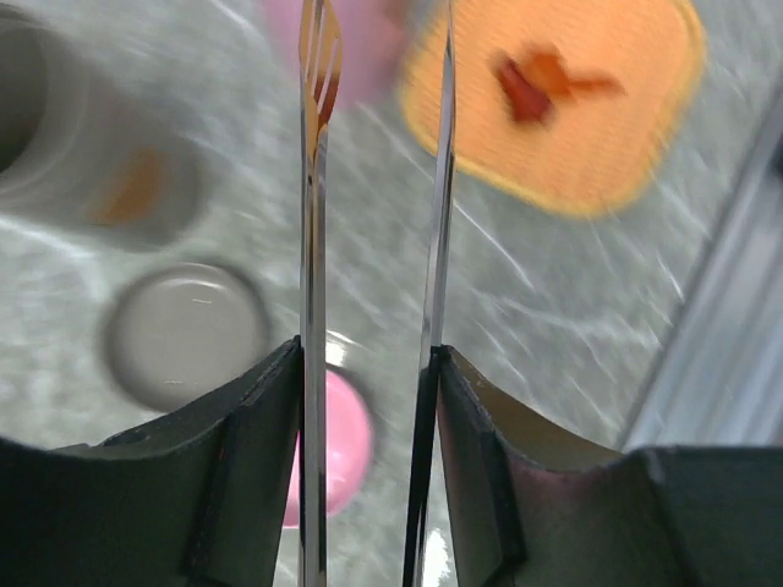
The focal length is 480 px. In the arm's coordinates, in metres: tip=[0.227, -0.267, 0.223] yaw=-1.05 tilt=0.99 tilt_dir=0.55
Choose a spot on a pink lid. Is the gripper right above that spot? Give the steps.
Pink lid: at (349, 428)
Spot straight below the gripper: (396, 352)
Gap right in the image ≈ -0.035 m
Gap up in the image ≈ -0.056 m
Image right, in the arm's axes = (cos(yaw), sin(yaw)) = (cos(-1.05), sin(-1.05)) = (0.498, -0.867)
Image up, in the arm's axes = (-sin(yaw), cos(yaw)) = (0.867, 0.498)
Move = gap right · image right + gap up · image up = -0.035 · (0.498, -0.867) + (-0.056) · (0.867, 0.498) = (-0.066, 0.002) m
New position = tip + move = (0.227, -0.267) + (-0.066, 0.002) = (0.161, -0.265) m
Distance to move = √((-0.066)² + 0.002²) = 0.066 m
Lined up (within 0.02 m)? 0.066 ≥ 0.02, so no
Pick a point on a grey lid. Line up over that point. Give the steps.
Grey lid: at (186, 330)
Spot straight below the gripper: (396, 352)
Gap right in the image ≈ -0.161 m
Gap up in the image ≈ 0.015 m
Image right, in the arm's axes = (cos(yaw), sin(yaw)) = (cos(-1.05), sin(-1.05)) = (0.498, -0.867)
Image up, in the arm's axes = (-sin(yaw), cos(yaw)) = (0.867, 0.498)
Move = gap right · image right + gap up · image up = -0.161 · (0.498, -0.867) + 0.015 · (0.867, 0.498) = (-0.067, 0.147) m
New position = tip + move = (0.227, -0.267) + (-0.067, 0.147) = (0.160, -0.120) m
Distance to move = √((-0.067)² + 0.147²) = 0.162 m
Already lined up (within 0.02 m)? 0.162 ≥ 0.02, so no
